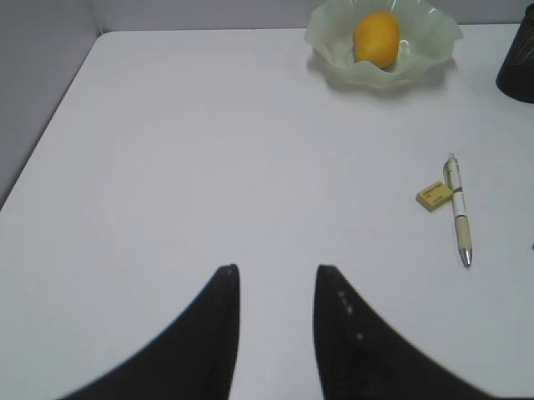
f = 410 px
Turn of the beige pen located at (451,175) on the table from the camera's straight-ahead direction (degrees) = 11
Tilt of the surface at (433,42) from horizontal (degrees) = 61
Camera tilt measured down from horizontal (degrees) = 51
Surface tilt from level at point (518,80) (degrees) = 89
